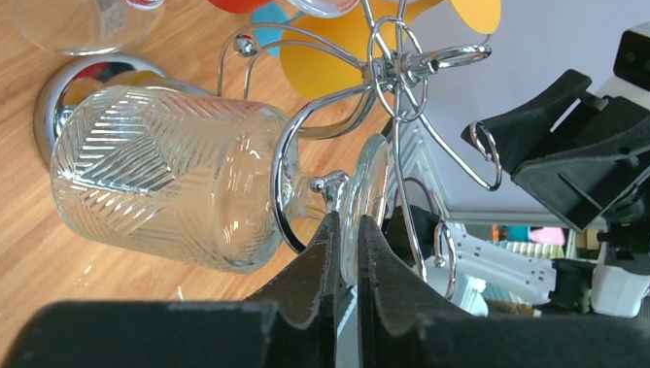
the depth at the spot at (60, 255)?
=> Estimated at 15.3 inches.
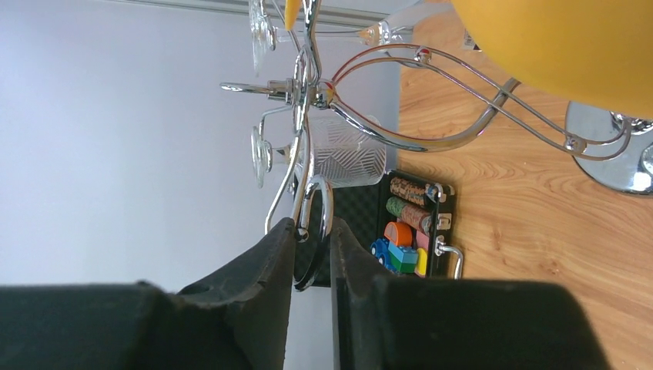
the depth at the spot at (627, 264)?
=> Estimated at 12.4 inches.
